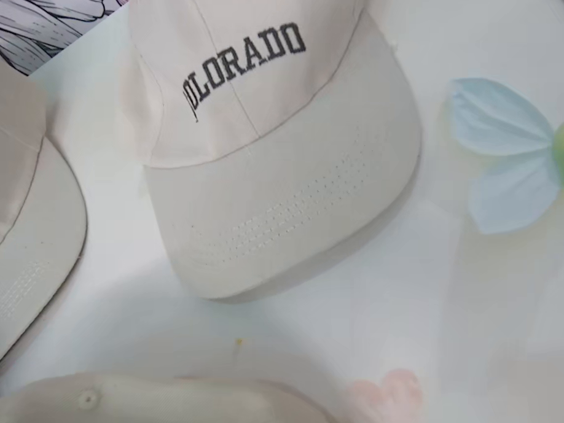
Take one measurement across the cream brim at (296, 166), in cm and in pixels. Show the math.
True size ~ 17.5 cm
Opposite edges: (170, 258), (408, 86)
Size in pixels = sqrt((408 - 170)**2 + (258 - 86)**2) = 294 px
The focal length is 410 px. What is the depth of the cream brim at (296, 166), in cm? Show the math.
Distance from the camera = focal length * true size / size in pixels = 410 * 17.5 / 294 = 24.4 cm
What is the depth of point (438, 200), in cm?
21.2
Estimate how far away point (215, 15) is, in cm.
22.1
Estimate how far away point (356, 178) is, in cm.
21.6
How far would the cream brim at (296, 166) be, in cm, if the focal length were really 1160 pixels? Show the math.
Distance from the camera = focal length * true size / size in pixels = 1160 * 17.5 / 294 = 69.0 cm
